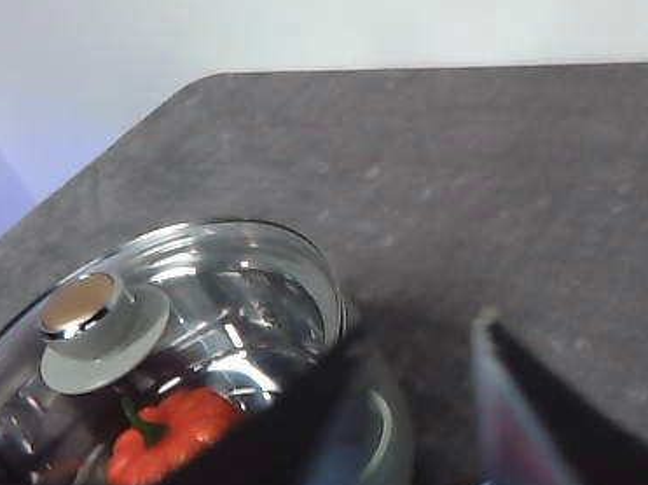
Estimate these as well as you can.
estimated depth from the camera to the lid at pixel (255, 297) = 0.525 m
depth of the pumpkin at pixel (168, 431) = 0.456 m
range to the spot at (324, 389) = 0.103 m
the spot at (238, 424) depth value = 0.097 m
